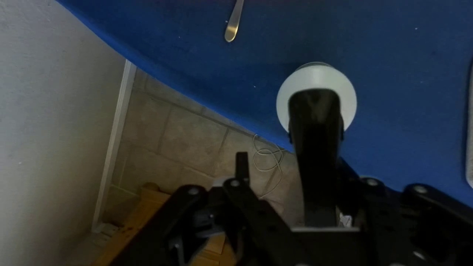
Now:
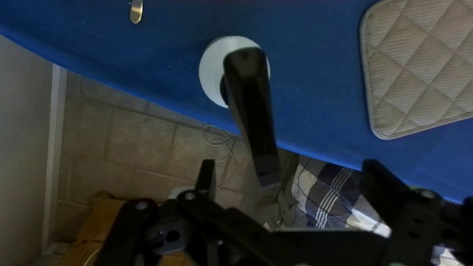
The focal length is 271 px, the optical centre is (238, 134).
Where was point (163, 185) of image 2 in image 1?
[206, 186]
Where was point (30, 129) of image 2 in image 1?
[99, 117]
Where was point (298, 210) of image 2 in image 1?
hidden
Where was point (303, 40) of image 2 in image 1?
[402, 73]
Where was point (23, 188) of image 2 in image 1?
[85, 170]
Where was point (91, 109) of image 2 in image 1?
[152, 104]
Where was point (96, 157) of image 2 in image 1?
[150, 150]
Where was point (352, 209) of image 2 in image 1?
hidden
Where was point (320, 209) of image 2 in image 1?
hidden
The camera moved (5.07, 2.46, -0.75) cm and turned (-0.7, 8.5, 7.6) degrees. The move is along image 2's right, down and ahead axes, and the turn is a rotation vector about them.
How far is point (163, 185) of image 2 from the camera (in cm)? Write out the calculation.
Match in image 1: (206, 186)
Lens distortion: small
Without the rotation = (206, 186) rotated by (0.7, -8.5, -7.6) degrees = (172, 191)
Disparity in x = 172 - 163 = 9 px, too small to triangulate
Estimated depth: about 144.6 cm
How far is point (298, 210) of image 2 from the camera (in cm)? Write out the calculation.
Match in image 1: hidden, so can't triangulate
Estimated depth: about 101.7 cm
